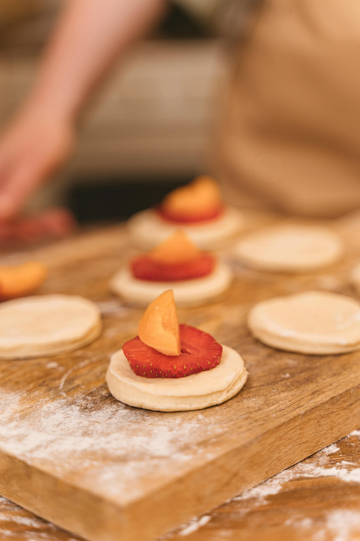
Q1. What is the depth value of the pastry with strawberry and apricot at (173, 365), in centimeters? Answer in a sentence.
A1. That's 40.2cm.

Q2. Depth of the surface at (213, 395) from the viewer, in centimeters? Tell me briefly.
A2. 39.6cm from the camera.

Q3. Could you tell me how far apart the round dough disc at (177, 388) and the red fruit slice at (176, 365) really are, in centimeters? Answer in a sentence.
A3. It comes to 1.2cm.

Q4. The peach slice at (161, 325): less than 20cm from camera?
A4. No.

Q5. Can you estimate how far the peach slice at (161, 325) is from the pastry with strawberry and apricot at (173, 365), in centimeters? Answer in a sentence.
A5. That's roughly 1.9cm.

Q6. quick q: the round dough disc at (177, 388) under 80cm from the cam?
A6. Yes.

